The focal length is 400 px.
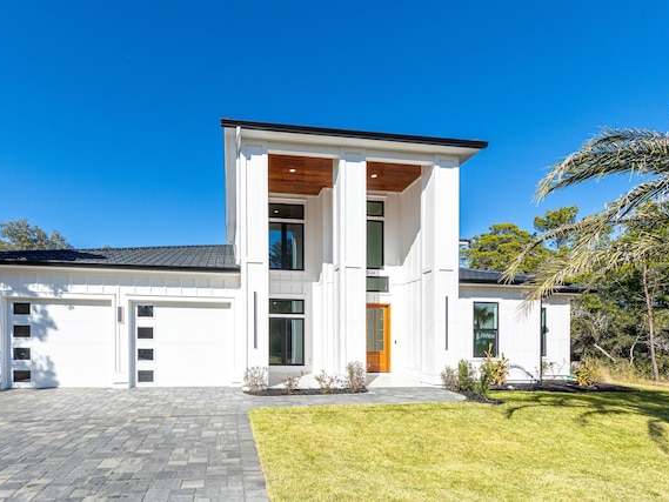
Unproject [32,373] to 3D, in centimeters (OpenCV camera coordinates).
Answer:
(-724, 292, 959)

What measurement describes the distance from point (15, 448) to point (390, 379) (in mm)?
8725

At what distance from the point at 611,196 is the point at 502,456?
4.27 m

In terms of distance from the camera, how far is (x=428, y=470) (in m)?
4.80

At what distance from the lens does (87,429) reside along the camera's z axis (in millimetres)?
6206

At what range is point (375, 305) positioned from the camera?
507 inches

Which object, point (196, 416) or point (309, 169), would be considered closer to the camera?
point (196, 416)

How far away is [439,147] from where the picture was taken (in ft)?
34.7

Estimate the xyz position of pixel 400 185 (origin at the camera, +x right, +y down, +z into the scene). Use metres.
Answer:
(2.09, -2.10, 12.91)

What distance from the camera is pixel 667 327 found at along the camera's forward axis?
628 inches

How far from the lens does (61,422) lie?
658cm

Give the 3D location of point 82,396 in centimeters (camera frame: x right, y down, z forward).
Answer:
(-543, 314, 865)

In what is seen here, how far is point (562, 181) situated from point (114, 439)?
790cm

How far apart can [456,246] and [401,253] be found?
8.15 feet

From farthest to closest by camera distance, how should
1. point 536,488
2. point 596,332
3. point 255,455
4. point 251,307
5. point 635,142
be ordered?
point 596,332, point 251,307, point 635,142, point 255,455, point 536,488

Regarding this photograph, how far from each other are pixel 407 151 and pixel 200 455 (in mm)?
8563

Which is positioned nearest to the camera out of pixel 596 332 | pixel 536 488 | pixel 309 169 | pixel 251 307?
pixel 536 488

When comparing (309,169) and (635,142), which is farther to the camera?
(309,169)

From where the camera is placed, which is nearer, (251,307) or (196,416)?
(196,416)

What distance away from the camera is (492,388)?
34.4 feet

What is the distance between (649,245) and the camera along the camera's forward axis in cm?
614

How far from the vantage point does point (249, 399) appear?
8.69 metres

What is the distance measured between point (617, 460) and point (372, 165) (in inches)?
325
